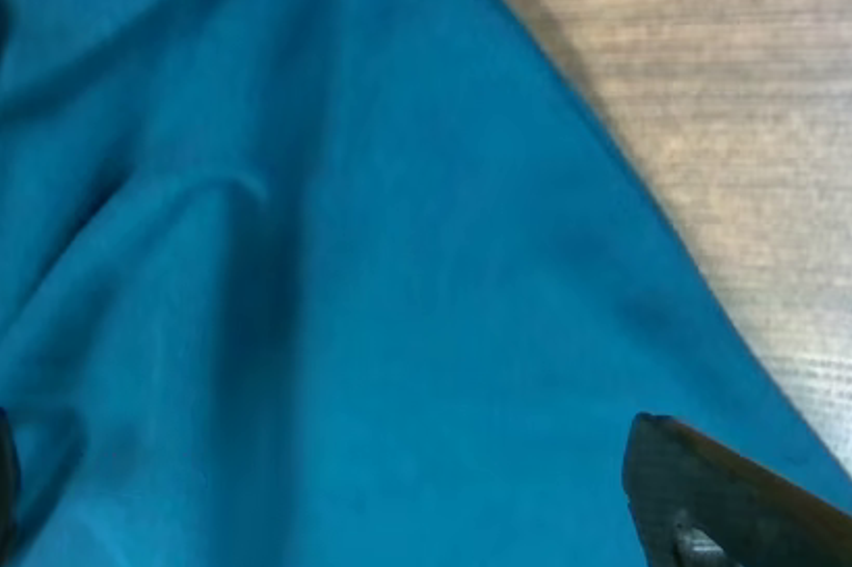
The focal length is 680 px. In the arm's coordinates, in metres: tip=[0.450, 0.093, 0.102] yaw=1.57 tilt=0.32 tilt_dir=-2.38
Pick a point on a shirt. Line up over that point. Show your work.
Shirt: at (196, 198)
Going straight down, the gripper lands at: (419, 246)
Offset right in the image ≈ -0.068 m
Offset up in the image ≈ 0.012 m
Image right, in the arm's axes = (cos(yaw), sin(yaw)) = (cos(1.57), sin(1.57)) = (0.001, 1.000)
Image up, in the arm's axes = (-sin(yaw), cos(yaw)) = (-1.000, 0.001)
Move = offset right × image right + offset up × image up = -0.068 × (0.001, 1.000) + 0.012 × (-1.000, 0.001) = (-0.012, -0.068) m
Target = tip + move = (0.450, 0.093) + (-0.012, -0.068) = (0.438, 0.025) m
Distance to move = √((-0.012)² + (-0.068)²) = 0.069 m
Lined up to begin with (within 0.02 m)? 0.069 ≥ 0.02, so no
